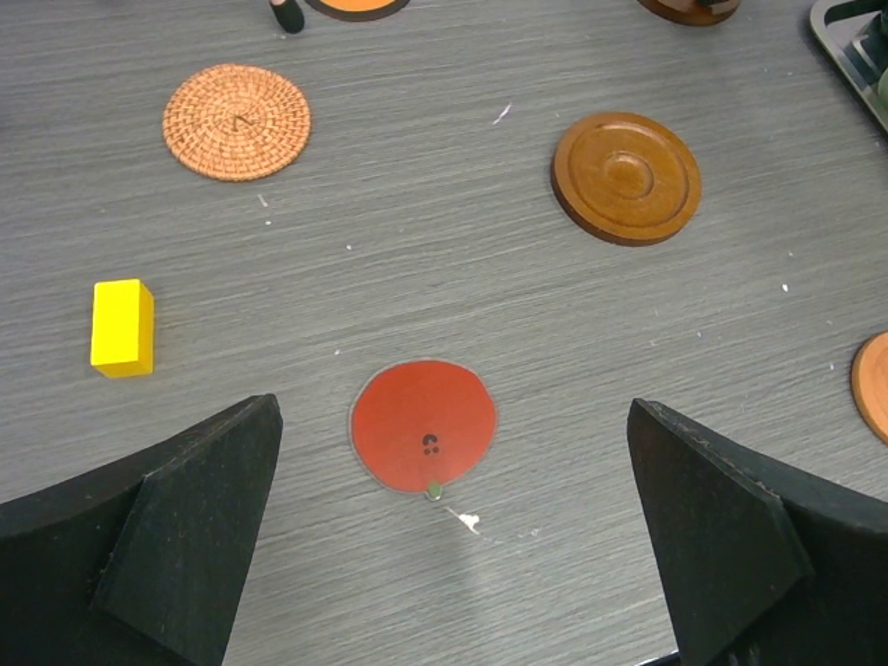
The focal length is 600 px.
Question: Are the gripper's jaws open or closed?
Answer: Open

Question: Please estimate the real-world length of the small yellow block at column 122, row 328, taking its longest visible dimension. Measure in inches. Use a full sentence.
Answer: Physically, the small yellow block at column 122, row 328 is about 2.2 inches in length.

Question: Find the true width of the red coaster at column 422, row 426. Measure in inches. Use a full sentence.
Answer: A gripper closing on the red coaster at column 422, row 426 needs an opening of about 3.4 inches.

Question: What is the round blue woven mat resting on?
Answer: The round woven mat is tan-orange rather than blue, and it rests on a grey wood-grain surface.

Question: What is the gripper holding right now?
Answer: The gripper isn't holding anything.

